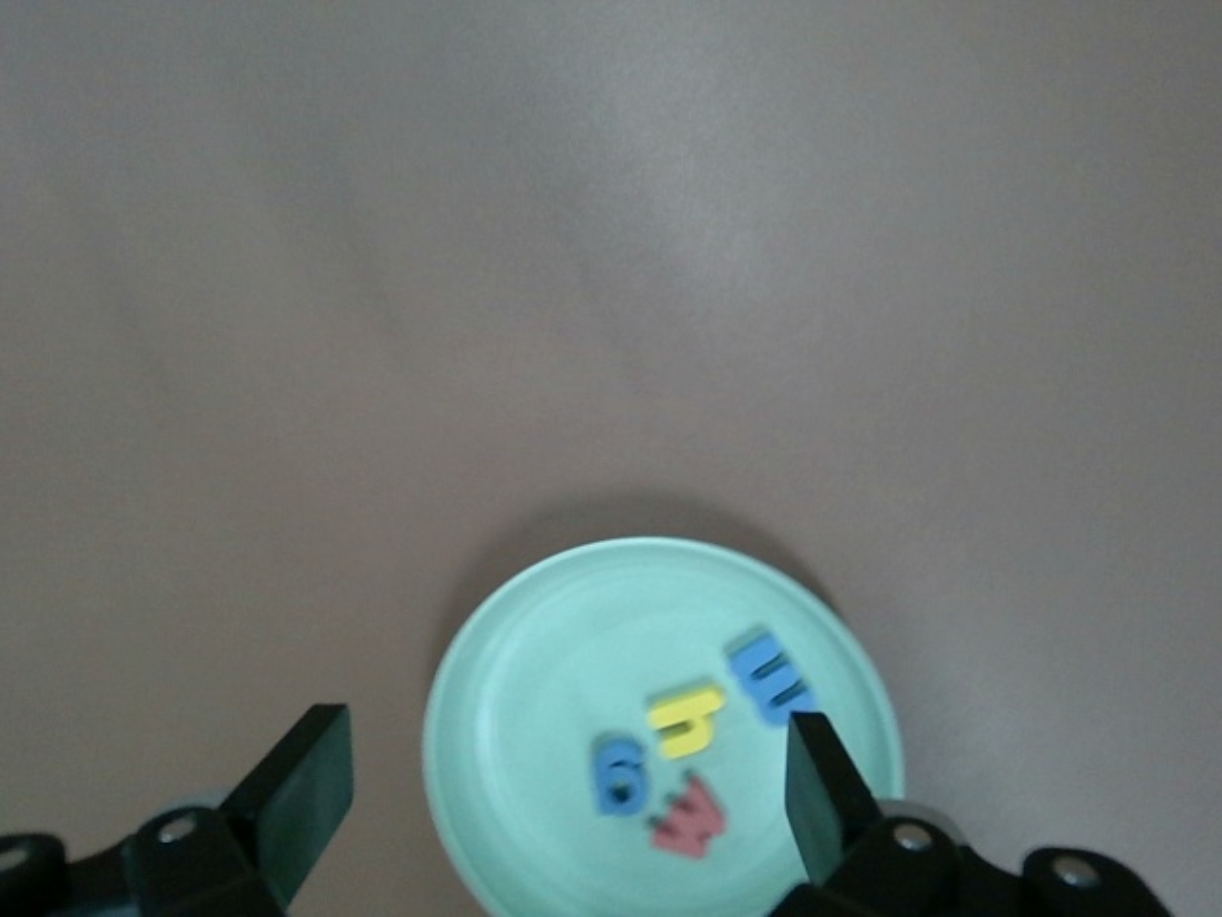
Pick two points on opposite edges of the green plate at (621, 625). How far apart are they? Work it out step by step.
Real size ≈ 19.5 cm
Edges: (426, 726), (894, 726)
Size in the image = 894 - 426 = 468 px
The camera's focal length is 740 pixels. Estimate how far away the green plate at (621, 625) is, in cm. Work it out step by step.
Depth = focal length × real size / size in the image = 740 × 19.5 / 468 = 30.8 cm
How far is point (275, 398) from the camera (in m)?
0.350
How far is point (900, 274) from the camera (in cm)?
30.1
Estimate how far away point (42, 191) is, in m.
0.362
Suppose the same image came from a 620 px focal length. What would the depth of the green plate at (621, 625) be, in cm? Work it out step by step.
Depth = focal length × real size / size in the image = 620 × 19.5 / 468 = 25.8 cm
